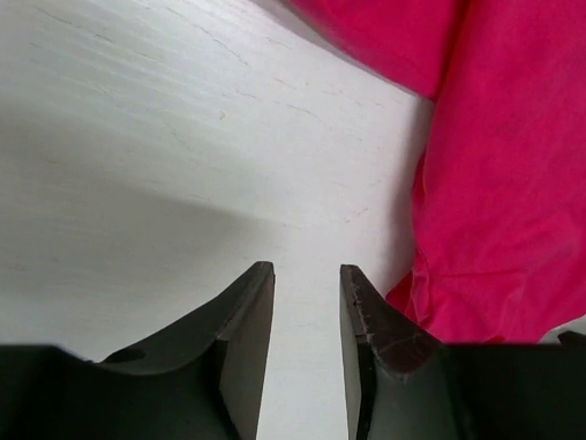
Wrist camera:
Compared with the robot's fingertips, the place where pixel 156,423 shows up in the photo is lower.
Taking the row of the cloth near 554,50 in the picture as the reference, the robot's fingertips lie below it.
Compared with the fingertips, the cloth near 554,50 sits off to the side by 10.8 centimeters right.
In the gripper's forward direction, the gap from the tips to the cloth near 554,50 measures 10.4 centimeters.
